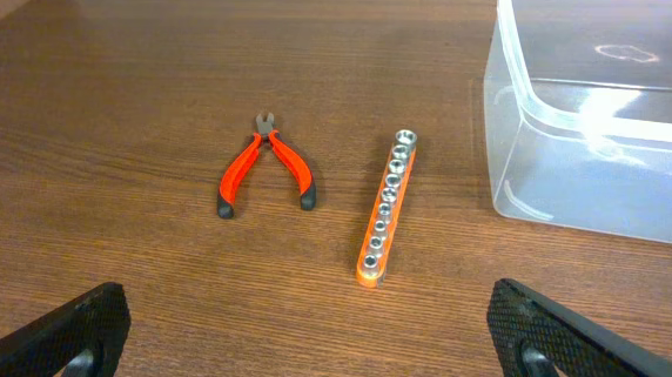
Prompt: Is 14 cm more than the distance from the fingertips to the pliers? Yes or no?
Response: No

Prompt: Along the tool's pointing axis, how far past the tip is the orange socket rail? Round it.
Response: 11 cm

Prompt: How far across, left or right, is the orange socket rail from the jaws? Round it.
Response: Right 4 cm

